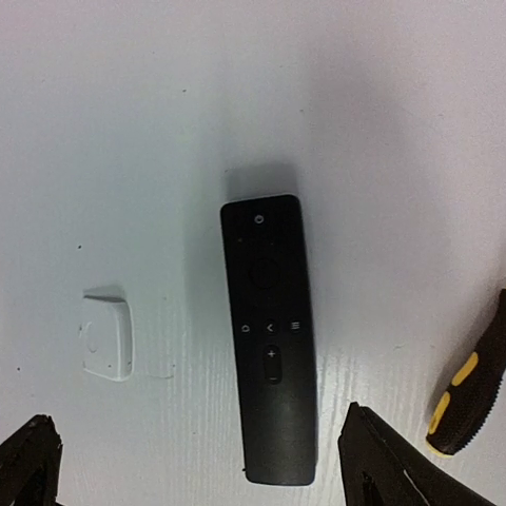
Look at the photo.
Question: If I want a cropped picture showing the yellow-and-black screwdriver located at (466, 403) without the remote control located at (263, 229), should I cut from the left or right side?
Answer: left

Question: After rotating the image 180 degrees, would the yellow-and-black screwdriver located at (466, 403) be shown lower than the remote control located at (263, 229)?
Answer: no

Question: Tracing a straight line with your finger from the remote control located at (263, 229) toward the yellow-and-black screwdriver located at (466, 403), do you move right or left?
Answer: right

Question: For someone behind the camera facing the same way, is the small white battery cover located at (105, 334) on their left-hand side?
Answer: yes

